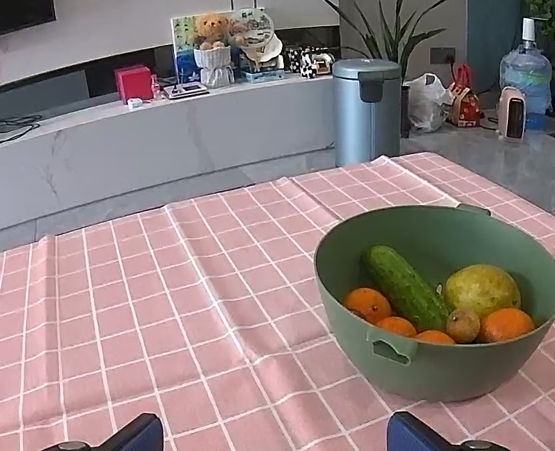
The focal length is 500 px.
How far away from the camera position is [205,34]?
6.102 feet

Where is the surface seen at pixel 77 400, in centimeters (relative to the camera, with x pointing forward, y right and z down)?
(36.0, -16.1, 13.6)

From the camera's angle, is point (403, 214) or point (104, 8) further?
point (104, 8)

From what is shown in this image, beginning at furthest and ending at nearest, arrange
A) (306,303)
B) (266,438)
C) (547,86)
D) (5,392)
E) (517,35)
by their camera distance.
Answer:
(517,35) → (547,86) → (306,303) → (5,392) → (266,438)

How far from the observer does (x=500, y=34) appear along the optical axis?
2.437 metres

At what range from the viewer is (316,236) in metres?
0.570

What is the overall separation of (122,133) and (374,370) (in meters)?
1.562

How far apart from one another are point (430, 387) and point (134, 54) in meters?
1.866

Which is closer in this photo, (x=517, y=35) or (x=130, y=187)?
(x=130, y=187)

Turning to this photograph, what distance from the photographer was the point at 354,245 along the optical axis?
0.429 meters

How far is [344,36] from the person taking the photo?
214.4cm

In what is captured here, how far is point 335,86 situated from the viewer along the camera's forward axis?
5.703 ft

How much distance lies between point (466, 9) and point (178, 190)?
69.15 inches

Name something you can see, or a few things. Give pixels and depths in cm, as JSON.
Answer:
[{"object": "pink checked tablecloth", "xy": [58, 338], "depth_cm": 43.4}]

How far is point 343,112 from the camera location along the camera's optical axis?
68.46 inches

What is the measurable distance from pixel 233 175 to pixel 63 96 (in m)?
0.760

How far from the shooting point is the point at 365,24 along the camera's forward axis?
6.744ft

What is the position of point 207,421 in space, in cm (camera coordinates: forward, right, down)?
(33.9, -5.1, 14.0)
